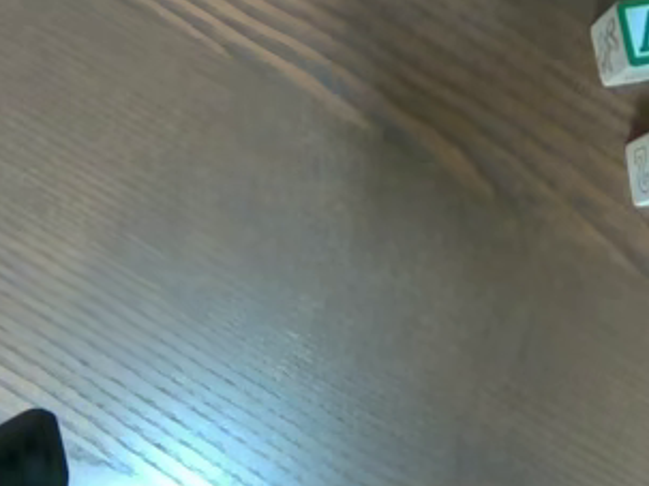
> Which one's further back, pixel (39, 446) or pixel (470, 279)? Format: JSON
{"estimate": "pixel (470, 279)"}
> Looking at this photo, what's the depth of pixel (125, 474), in cm? Format: JSON
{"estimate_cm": 30.9}
> Is pixel (71, 174) more distant from the camera than 10 cm? Format: JSON
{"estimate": true}
> What distance separates pixel (84, 401) from the camera, in cm? Format: JSON
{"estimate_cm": 31.1}
> Could you estimate how far pixel (468, 110) is from the camera, in cm? Format: JSON
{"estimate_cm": 31.6}
> what depth is pixel (213, 292) at
Answer in cm. Format: JSON
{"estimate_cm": 31.2}
